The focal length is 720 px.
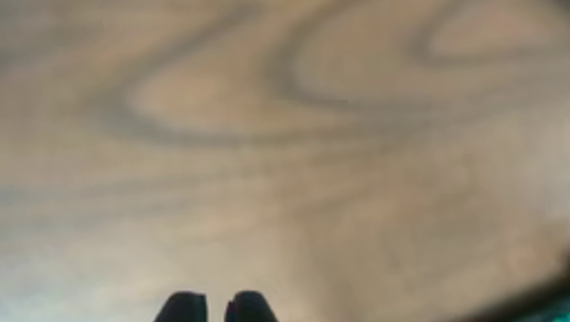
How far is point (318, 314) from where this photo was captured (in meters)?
0.39

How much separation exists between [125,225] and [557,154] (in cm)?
28.8

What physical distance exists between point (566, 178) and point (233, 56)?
9.45 inches

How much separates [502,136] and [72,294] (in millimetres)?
277

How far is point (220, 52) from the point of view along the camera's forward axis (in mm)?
376

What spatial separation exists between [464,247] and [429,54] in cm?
11.5

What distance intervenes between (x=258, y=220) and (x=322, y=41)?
0.11 m

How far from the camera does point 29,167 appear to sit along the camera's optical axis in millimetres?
325

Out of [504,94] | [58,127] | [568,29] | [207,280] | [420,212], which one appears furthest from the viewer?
[568,29]

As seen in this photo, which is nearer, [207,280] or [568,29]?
[207,280]

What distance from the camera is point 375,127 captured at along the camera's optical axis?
0.42 metres

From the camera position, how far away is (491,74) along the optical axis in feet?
1.52

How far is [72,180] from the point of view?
1.096ft

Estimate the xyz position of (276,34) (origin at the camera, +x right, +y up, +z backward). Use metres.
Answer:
(-0.005, 0.070, -0.392)

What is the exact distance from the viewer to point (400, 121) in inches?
16.80

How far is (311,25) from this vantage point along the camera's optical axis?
40.4cm

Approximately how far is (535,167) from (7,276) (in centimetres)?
32.3

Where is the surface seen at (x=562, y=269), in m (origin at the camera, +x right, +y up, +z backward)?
(0.170, -0.065, -0.475)

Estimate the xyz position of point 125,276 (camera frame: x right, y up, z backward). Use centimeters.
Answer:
(-7.6, -5.4, -34.3)

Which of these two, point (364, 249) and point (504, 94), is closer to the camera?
point (364, 249)

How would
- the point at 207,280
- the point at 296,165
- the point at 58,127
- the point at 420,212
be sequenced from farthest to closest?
the point at 420,212 > the point at 296,165 > the point at 207,280 > the point at 58,127

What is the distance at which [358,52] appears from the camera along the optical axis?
1.368 ft

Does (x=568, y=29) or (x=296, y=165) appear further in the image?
(x=568, y=29)
